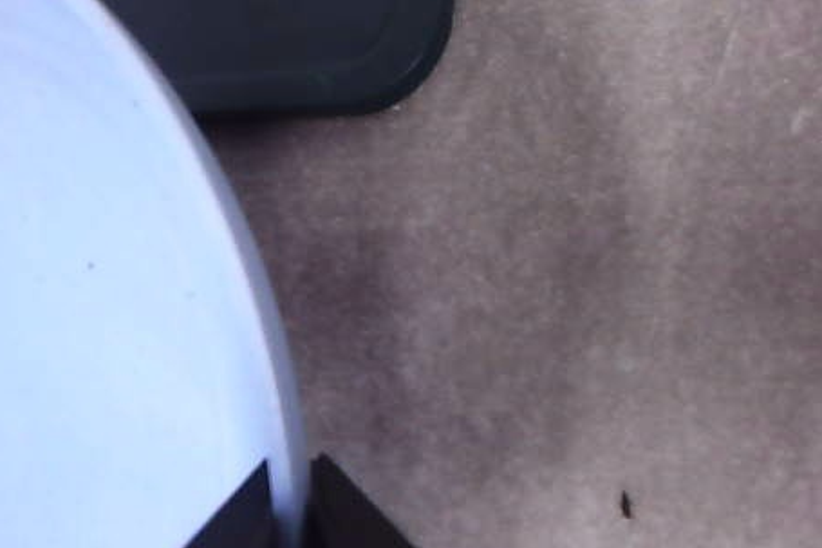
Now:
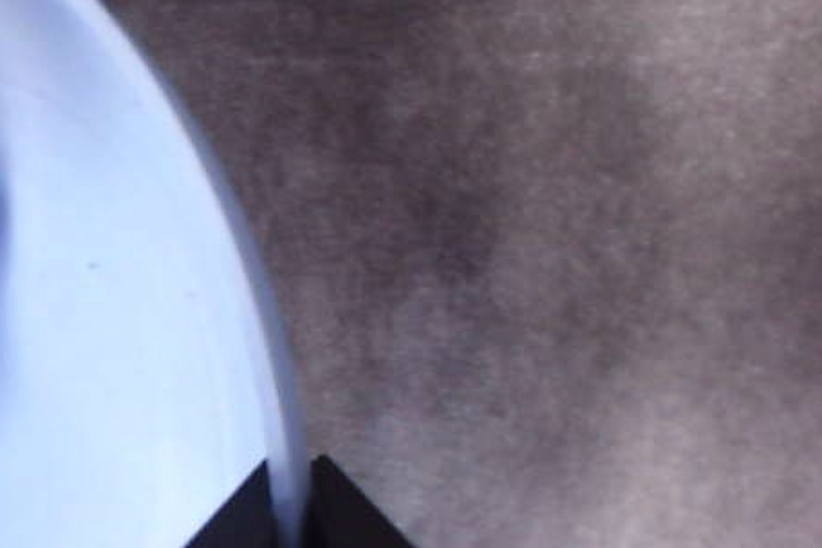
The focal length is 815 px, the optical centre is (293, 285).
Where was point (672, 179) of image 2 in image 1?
[443, 312]
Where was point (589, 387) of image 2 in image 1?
[399, 484]
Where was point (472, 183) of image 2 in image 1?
[298, 321]
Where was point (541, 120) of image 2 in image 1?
[345, 269]
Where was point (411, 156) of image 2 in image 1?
hidden
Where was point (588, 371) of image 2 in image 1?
[396, 470]
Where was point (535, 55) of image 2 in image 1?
[337, 220]
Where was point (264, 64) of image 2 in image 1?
hidden
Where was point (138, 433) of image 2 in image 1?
out of view
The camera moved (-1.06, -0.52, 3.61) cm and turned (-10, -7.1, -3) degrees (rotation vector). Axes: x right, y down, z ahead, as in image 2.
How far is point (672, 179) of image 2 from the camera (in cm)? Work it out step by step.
Same point in image 1: (443, 312)
Lens distortion: small
Corrected for the turn = (443, 312) rotated by (10, 7.1, 3) degrees = (555, 178)
Shift in x = 555 - 672 = -117 px
Pixels from centre = 555 - 293 = 262 px
Depth = (focal length × move right - pixels from centre × move ahead) / shift = (815 × (-1.06) - 262 × 3.61) / (-117) = (-863.9 - 945.82) / (-117) = -1809.72 / (-117) = 15.5 cm
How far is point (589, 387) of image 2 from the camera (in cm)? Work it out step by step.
Same point in image 1: (399, 484)
Lens distortion: small
Corrected for the turn = (399, 484) rotated by (10, 7.1, 3) degrees = (493, 349)
Shift in x = 493 - 589 = -96 px
Pixels from centre = 493 - 293 = 200 px
Depth = (focal length × move right - pixels from centre × move ahead) / shift = (815 × (-1.06) - 200 × 3.61) / (-96) = (-863.9 - 722) / (-96) = -1585.9 / (-96) = 16.5 cm
